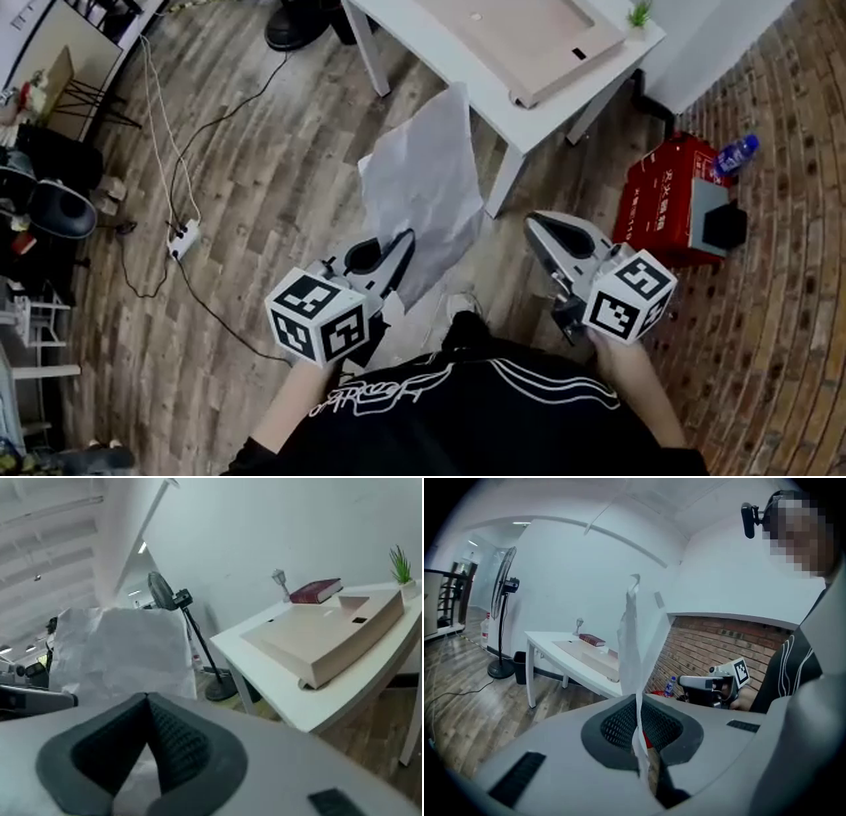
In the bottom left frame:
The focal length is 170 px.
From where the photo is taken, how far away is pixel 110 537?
7.829 feet

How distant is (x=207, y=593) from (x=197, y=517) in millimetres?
707

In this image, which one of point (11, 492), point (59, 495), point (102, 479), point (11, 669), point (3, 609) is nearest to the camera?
point (11, 669)

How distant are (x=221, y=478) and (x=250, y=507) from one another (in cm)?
31.1

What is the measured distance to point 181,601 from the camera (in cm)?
150.0

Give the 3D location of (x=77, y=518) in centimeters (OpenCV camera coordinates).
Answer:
(-253.5, -251.4, 207.1)

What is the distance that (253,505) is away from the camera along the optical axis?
2.950 feet

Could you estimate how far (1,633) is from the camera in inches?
109.98

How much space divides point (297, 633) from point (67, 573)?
5285 millimetres

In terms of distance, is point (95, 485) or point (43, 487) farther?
point (95, 485)

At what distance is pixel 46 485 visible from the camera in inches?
37.64

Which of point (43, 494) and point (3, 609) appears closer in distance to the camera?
point (43, 494)

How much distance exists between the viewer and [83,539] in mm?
2641

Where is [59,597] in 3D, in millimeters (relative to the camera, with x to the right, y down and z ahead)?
(-4456, -1312, 3682)

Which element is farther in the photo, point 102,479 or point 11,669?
point 102,479

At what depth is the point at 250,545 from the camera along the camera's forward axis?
3.615ft

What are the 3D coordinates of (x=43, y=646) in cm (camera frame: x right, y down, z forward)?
(-523.6, 30.9, 387.1)

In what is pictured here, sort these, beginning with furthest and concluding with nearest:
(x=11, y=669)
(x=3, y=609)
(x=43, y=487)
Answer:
(x=3, y=609)
(x=43, y=487)
(x=11, y=669)

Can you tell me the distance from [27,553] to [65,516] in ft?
3.901

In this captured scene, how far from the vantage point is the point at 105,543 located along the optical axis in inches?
105.71

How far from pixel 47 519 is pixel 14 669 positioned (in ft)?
11.838

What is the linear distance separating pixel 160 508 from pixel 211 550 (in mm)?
796

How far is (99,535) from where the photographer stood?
2.712 metres
